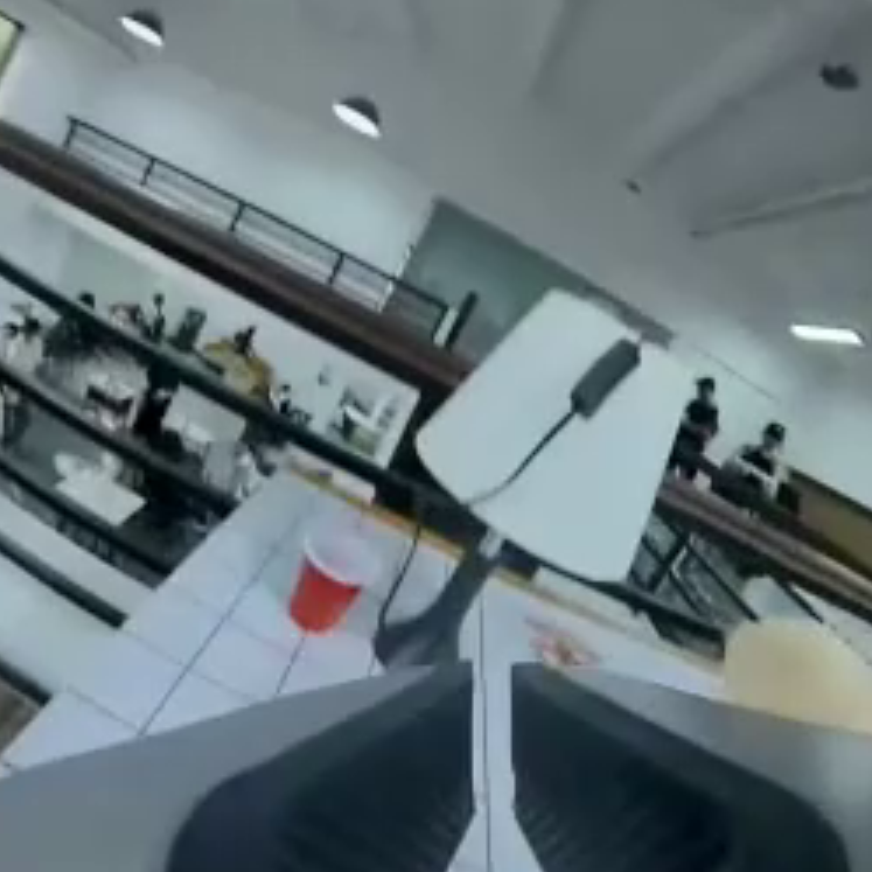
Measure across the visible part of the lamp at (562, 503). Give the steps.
Actual size ≈ 17.9 cm
Edge pixels: (421, 461), (642, 528)
Size in the image = √((642 − 421)² + (528 − 461)²) = 231 px
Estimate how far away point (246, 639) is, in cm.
40.2
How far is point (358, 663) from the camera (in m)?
0.449
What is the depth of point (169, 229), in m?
0.752
